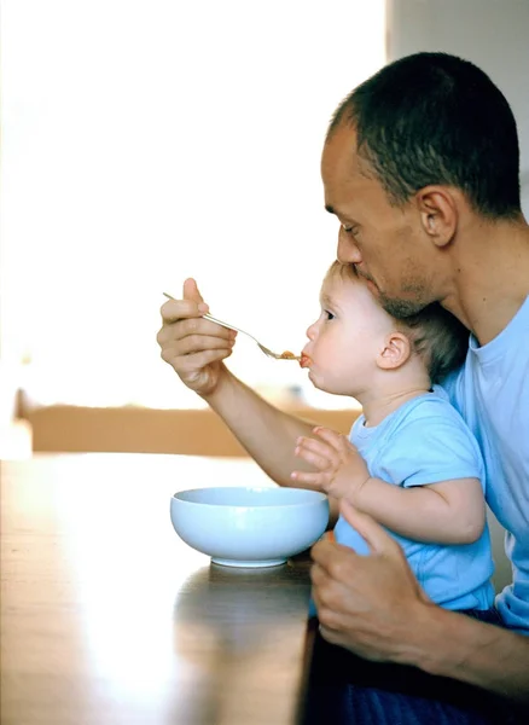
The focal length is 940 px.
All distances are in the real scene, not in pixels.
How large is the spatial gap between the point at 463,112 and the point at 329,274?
34 centimetres

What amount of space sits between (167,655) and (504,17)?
2.39 metres

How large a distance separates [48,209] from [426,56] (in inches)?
128

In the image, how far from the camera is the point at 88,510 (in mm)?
1418

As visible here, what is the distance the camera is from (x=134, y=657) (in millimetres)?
795

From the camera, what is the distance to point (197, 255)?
4090mm

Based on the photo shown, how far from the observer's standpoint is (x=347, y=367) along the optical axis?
1.34 meters

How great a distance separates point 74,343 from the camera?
4188 mm

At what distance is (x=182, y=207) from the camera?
4105mm

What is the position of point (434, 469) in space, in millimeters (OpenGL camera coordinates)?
(200, -126, -1106)

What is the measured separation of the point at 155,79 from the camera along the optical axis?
4.07 meters

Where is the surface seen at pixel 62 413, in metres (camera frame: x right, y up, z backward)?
(-0.89, -0.22, -4.12)

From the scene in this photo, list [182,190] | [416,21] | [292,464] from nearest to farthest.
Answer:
[292,464]
[416,21]
[182,190]

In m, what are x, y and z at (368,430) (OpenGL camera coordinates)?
(0.14, -0.09, -1.30)

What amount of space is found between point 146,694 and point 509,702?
419mm

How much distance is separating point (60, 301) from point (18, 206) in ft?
1.53

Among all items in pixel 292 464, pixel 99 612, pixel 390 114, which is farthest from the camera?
pixel 292 464

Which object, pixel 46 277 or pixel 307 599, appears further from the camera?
pixel 46 277

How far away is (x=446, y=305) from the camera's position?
1244 mm

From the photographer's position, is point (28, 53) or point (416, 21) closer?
point (416, 21)

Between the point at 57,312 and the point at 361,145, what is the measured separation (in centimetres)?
319

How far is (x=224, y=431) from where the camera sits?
401 cm
